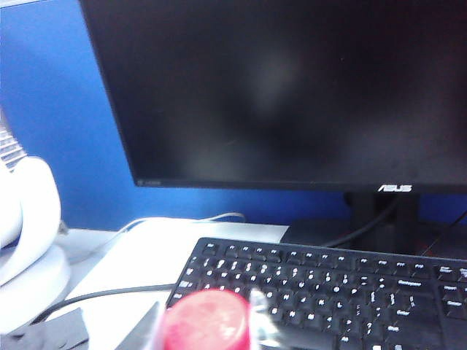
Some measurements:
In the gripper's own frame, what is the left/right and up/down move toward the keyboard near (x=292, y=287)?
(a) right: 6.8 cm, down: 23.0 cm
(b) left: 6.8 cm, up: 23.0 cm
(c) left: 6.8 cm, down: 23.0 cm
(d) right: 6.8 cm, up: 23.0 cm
(a) right: 6.8 cm, down: 23.0 cm
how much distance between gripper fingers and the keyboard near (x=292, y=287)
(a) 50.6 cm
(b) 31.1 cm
(b) 31.1 cm
